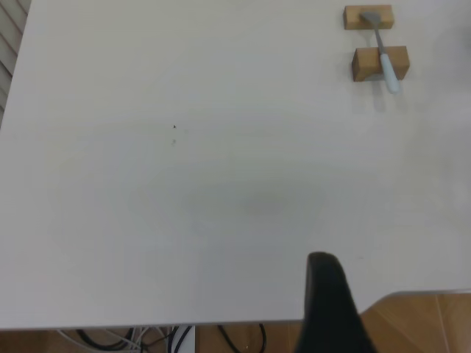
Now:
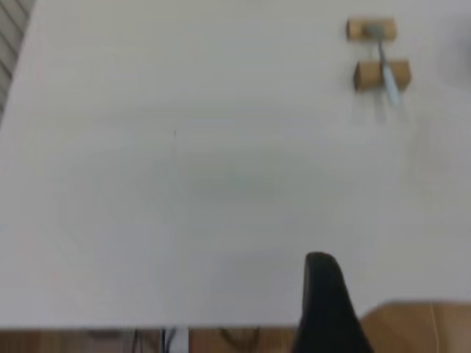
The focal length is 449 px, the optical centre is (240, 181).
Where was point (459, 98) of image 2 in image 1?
[459, 84]
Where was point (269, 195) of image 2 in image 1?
[269, 186]
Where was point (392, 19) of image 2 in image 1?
[389, 7]
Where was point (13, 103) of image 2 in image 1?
[11, 102]
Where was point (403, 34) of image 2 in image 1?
[401, 21]
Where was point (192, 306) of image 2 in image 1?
[193, 299]
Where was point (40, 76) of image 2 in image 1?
[38, 75]
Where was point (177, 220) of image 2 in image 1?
[177, 214]
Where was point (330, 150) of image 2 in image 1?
[330, 139]
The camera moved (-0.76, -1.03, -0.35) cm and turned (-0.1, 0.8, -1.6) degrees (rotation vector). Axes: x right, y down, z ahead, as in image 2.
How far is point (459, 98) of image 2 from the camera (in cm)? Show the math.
Match in image 1: (459, 84)
Lens distortion: small
Corrected for the turn = (459, 84) rotated by (0.1, -0.8, 1.6) degrees = (454, 90)
Parallax in y = 90 - 98 = -8 px, too small to triangulate
Depth ~ 55.3 cm
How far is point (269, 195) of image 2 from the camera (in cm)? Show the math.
Match in image 1: (269, 186)
Lens distortion: small
Corrected for the turn = (269, 186) rotated by (0.1, -0.8, 1.6) degrees = (263, 186)
Parallax in y = 186 - 195 = -9 px, too small to triangulate
Depth ~ 50.6 cm
